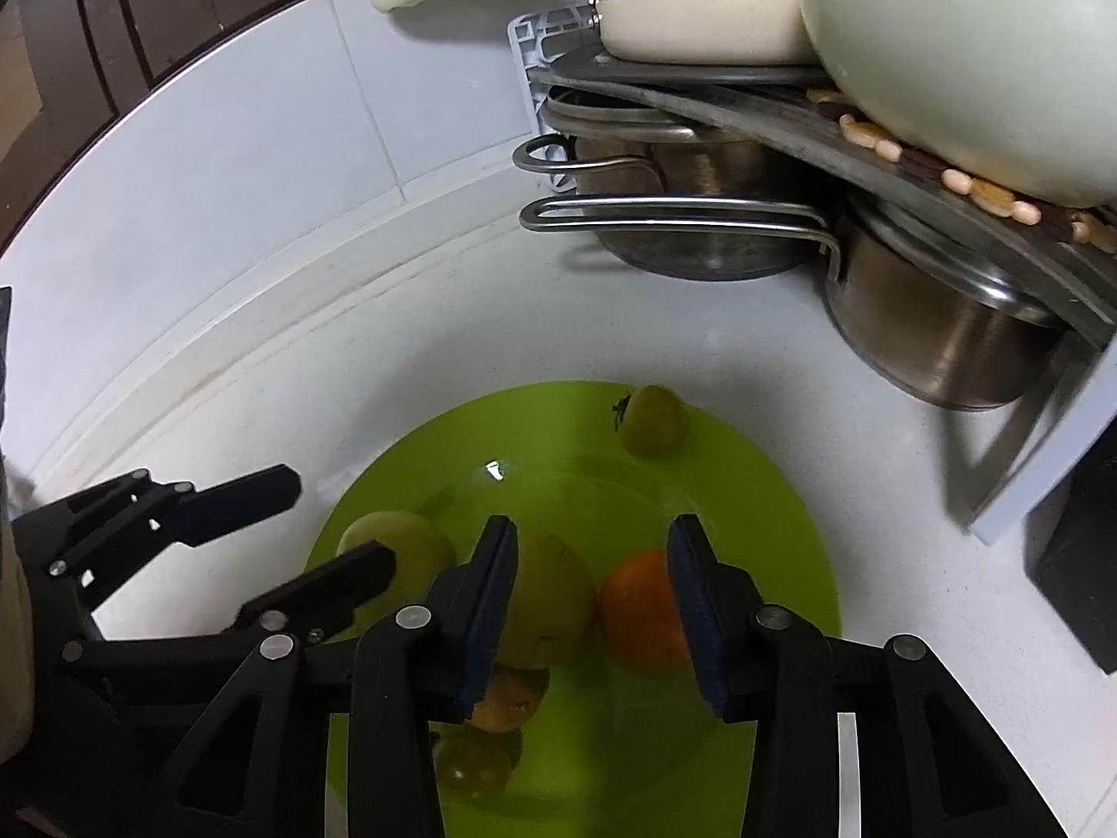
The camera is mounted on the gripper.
the green fruit seen at (651, 420) breadth ... 1.2 inches
depth at the small orange seen at (638, 611) ... 5.3 inches
